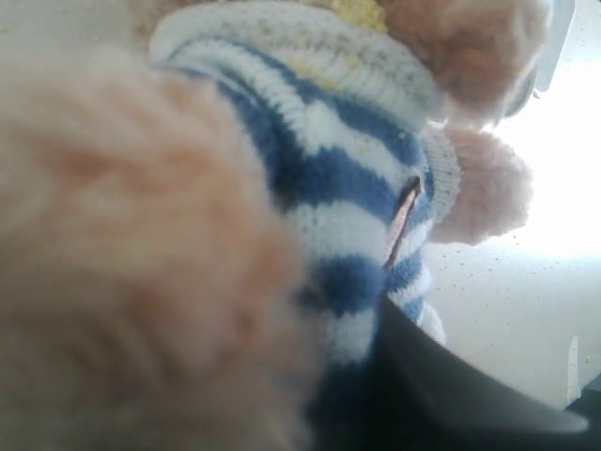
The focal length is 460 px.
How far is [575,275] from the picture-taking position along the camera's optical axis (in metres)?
0.50

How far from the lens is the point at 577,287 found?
0.50 m

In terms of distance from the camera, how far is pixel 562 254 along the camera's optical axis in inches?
19.04

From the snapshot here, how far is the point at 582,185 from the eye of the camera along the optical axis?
534mm

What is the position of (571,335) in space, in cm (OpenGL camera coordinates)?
(28.8, -13.9, -49.4)

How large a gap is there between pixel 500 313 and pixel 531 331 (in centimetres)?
6.0

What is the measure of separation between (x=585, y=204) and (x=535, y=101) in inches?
5.76

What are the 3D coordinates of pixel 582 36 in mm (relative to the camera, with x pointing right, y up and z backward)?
(355, 210, -583)

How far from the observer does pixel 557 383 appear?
0.48 m

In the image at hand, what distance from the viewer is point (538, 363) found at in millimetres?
457

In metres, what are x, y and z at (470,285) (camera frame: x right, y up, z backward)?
(0.142, -0.067, -0.384)

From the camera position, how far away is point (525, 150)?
17.74 inches

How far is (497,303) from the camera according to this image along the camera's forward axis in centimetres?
40.9

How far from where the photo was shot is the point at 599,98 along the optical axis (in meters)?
0.60
